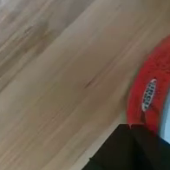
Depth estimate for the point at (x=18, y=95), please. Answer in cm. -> 11.4 cm
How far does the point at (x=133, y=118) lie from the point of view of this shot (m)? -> 0.116 m
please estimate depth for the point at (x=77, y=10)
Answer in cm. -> 11.5 cm
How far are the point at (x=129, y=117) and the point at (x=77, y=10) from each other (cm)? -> 5.0 cm
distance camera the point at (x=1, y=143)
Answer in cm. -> 11.6 cm
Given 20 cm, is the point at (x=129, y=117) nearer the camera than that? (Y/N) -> Y
